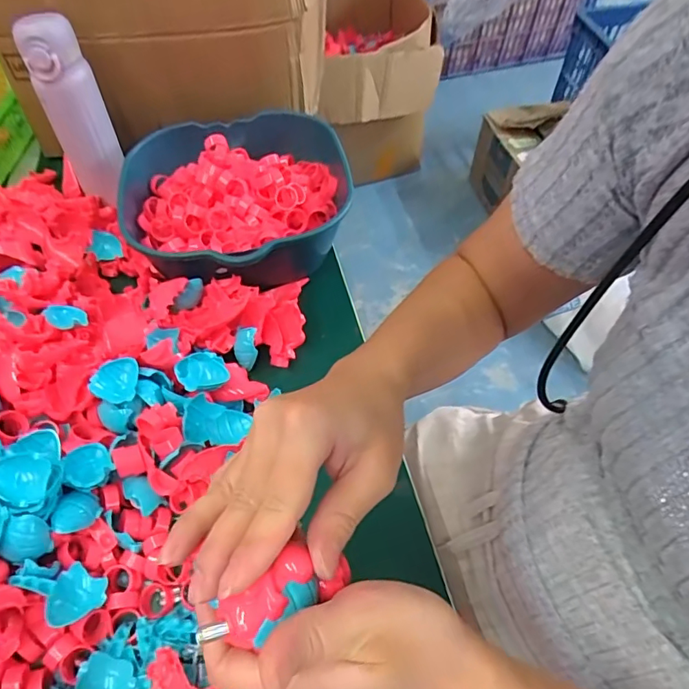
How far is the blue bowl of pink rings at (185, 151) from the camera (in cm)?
56.7
